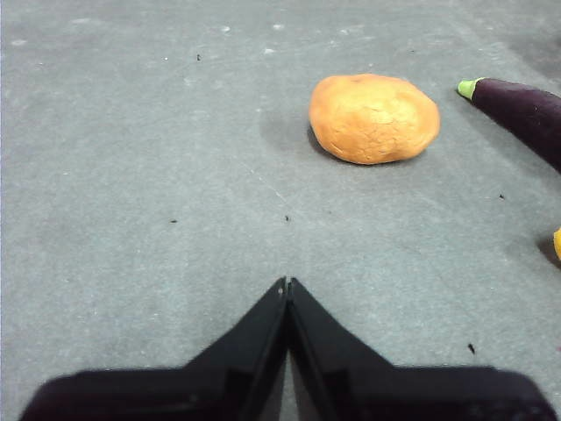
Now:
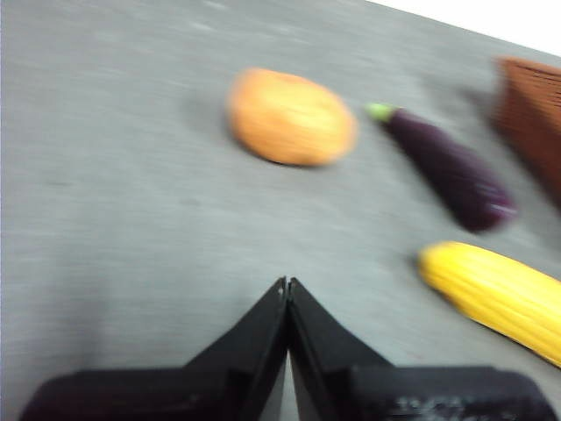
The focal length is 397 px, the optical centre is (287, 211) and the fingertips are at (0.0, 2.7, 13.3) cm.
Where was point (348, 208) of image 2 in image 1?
[450, 197]
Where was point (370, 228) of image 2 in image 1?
[479, 215]
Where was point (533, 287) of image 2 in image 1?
out of view
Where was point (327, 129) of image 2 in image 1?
[411, 120]
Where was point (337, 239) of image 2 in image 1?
[443, 233]
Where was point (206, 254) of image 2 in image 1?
[309, 266]
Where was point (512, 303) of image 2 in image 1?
out of view
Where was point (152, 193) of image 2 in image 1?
[250, 216]
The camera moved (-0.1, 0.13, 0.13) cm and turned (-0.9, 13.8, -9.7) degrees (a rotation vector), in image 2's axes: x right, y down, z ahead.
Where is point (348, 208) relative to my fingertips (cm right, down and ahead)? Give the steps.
In image 1: (450, 197)
Lens distortion: small
With the camera's turn undone = (450, 197) rotated by (0.9, -13.8, 9.7) degrees = (347, 210)
Shift in y = 210 - 208 = 2 px, too small to triangulate
Estimated depth ≈ 29.0 cm
Right of the camera = (x - centre x) × depth / focal length = (348 - 287) × 29.0 / 397 = 4.5 cm
Down from the camera = (y - centre y) × depth / focal length = (208 - 211) × 29.0 / 397 = -0.2 cm
Offset = (right, down, depth) - fingertips = (4.5, -0.2, 29.0) - (0.0, 2.7, 13.3) = (4.5, -2.9, 15.7) cm
Between the fingers? no
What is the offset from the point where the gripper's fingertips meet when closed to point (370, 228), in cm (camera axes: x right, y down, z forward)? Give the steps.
In image 1: (479, 215)
Lens distortion: small
With the camera's turn undone = (479, 215) rotated by (0.9, -13.8, 9.7) degrees = (369, 231)
Shift in y = 231 - 228 = 3 px, too small to triangulate
Estimated depth ≈ 28.1 cm
Right of the camera = (x - centre x) × depth / focal length = (370 - 287) × 28.1 / 397 = 5.9 cm
Down from the camera = (y - centre y) × depth / focal length = (228 - 211) × 28.1 / 397 = 1.2 cm
Offset = (right, down, depth) - fingertips = (5.9, 1.2, 28.1) - (0.0, 2.7, 13.3) = (5.9, -1.5, 14.8) cm
Between the fingers? no
